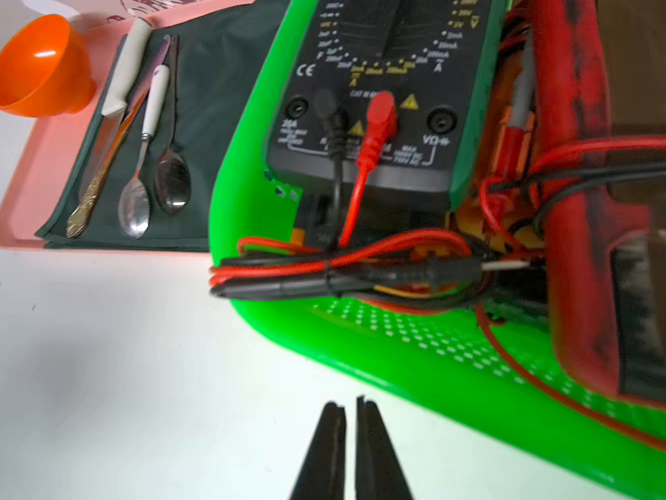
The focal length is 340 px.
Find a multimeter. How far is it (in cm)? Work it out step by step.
Pixel: (402, 32)
Opposite edges: (303, 37), (492, 78)
Apparent size = √((492 − 303)² + (78 − 37)²) = 193 px
Real size ≈ 7.6 cm
Depth = focal length × real size / apparent size = 340 × 7.6 / 193 = 13.4 cm
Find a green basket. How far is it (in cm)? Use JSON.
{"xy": [429, 359], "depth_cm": 12.6}
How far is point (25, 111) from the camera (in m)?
0.342
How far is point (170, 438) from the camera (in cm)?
24.1
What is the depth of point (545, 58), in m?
0.125
